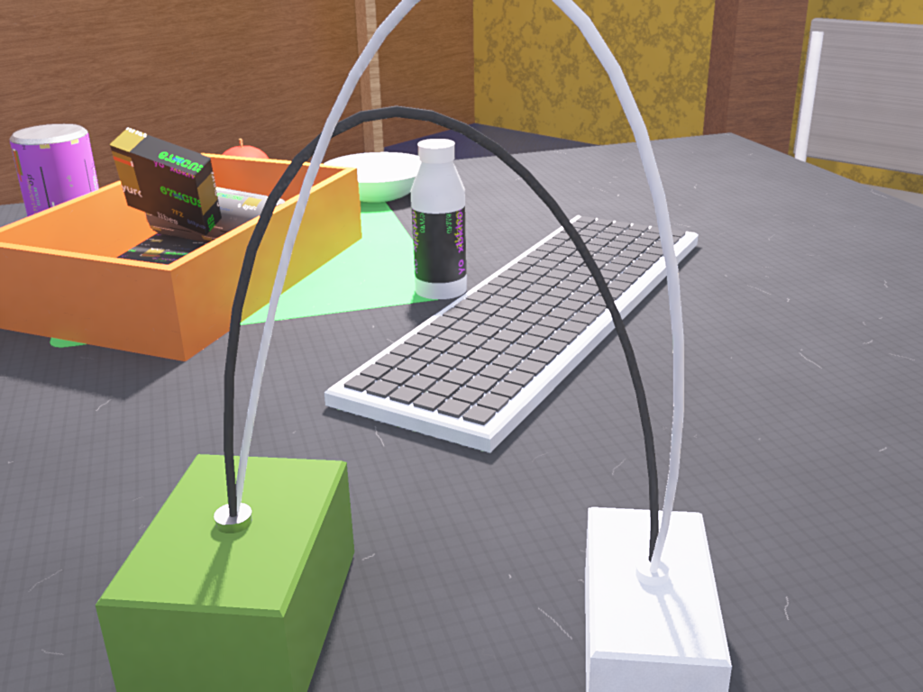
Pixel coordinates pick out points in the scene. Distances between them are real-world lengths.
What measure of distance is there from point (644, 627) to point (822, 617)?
0.397ft

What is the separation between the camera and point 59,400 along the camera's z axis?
66.6 cm

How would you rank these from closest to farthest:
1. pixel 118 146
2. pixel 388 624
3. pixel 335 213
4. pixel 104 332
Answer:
pixel 388 624 < pixel 104 332 < pixel 118 146 < pixel 335 213

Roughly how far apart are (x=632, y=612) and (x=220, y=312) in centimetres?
46.6

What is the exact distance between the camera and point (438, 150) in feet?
2.52

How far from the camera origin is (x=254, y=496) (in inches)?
17.65

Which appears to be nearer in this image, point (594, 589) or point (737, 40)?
point (594, 589)

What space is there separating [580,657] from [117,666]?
0.20m

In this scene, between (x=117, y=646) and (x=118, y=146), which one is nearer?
(x=117, y=646)

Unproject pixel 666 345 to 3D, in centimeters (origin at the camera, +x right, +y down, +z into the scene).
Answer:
(16.0, 0.0, 72.7)

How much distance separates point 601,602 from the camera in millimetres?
400

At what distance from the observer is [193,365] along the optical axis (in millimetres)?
712

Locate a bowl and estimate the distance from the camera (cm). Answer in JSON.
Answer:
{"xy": [382, 171], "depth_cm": 114.4}

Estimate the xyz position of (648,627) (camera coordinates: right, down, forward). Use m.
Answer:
(0.078, 0.117, 0.386)

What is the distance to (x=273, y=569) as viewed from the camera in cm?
39.9

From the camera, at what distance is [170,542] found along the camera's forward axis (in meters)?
0.42

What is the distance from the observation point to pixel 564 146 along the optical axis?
4.65 metres

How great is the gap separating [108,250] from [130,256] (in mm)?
53

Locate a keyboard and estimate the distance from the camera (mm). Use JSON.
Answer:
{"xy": [508, 337], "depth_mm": 706}
